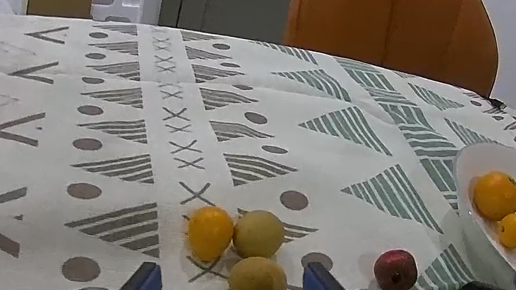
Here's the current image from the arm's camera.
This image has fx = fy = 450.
**If the image's left-right axis were kept as is, which side of the small orange fruit @ (209, 232) would the small red fruit @ (395, 271) be on: left or right?**
right

**Taking x to grow rightward, would the offset dx = x_centre - x_object for the small red fruit @ (395, 271) be negative or positive?**
negative

